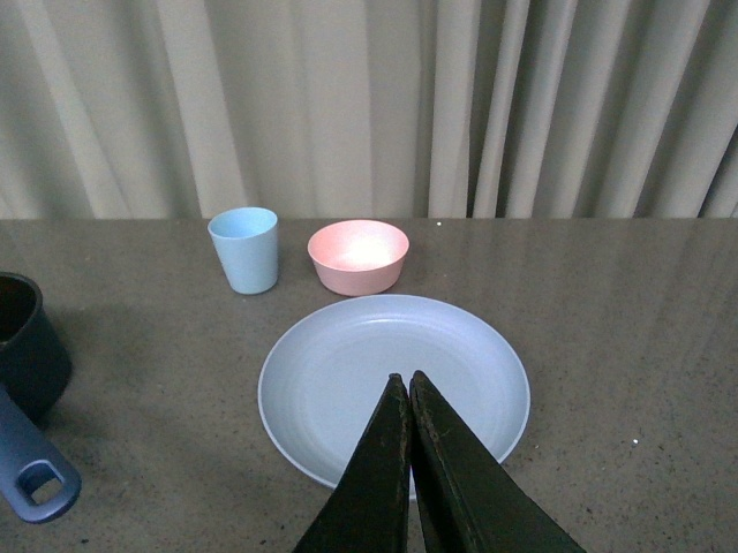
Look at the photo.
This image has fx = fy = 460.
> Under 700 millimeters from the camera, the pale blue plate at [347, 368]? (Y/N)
Y.
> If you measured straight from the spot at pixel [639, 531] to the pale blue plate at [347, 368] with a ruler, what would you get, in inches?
About 10.0 inches.
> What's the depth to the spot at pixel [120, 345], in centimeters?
About 47.6 centimeters.
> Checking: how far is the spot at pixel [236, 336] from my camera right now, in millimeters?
About 485 millimeters.
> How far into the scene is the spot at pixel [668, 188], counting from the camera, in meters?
About 0.688 meters.
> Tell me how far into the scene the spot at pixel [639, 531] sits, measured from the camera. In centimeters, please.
About 30.8 centimeters.
